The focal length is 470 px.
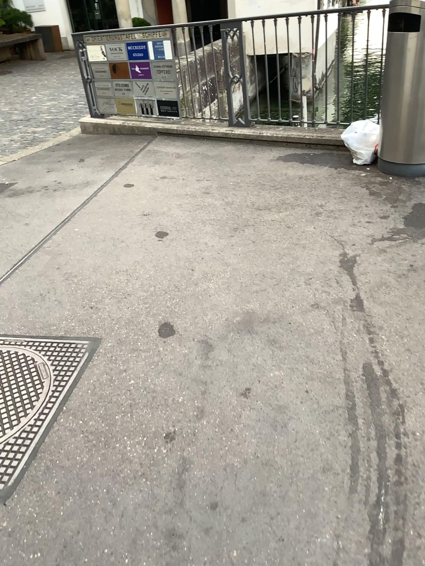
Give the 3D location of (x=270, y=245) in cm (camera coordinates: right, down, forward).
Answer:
(34, -22, 286)

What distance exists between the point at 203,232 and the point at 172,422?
161 centimetres

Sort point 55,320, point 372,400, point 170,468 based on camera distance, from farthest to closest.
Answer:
point 55,320 > point 372,400 > point 170,468

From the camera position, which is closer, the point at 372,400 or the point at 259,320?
the point at 372,400

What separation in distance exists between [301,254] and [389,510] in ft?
5.22

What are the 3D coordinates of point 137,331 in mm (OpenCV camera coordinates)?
(-363, 240, 2246)

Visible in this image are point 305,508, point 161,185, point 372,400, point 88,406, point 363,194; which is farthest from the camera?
point 161,185

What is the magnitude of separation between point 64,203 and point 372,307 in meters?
2.67

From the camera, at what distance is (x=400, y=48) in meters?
3.22

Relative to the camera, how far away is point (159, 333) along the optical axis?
221 cm

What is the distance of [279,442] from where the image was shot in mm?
1616

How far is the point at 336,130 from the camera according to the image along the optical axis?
4.64 m

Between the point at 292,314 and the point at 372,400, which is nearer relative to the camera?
the point at 372,400

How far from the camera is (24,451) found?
169 cm

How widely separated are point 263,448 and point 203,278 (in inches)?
46.6

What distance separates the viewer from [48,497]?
1.52 meters

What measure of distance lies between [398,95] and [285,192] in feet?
3.35

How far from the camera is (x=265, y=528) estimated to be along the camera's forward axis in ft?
4.46

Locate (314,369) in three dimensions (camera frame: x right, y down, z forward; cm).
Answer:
(41, 36, 191)

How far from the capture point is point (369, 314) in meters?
2.18

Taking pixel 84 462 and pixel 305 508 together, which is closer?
pixel 305 508

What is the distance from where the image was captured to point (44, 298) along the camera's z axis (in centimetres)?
257

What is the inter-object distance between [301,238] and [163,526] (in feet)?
6.31
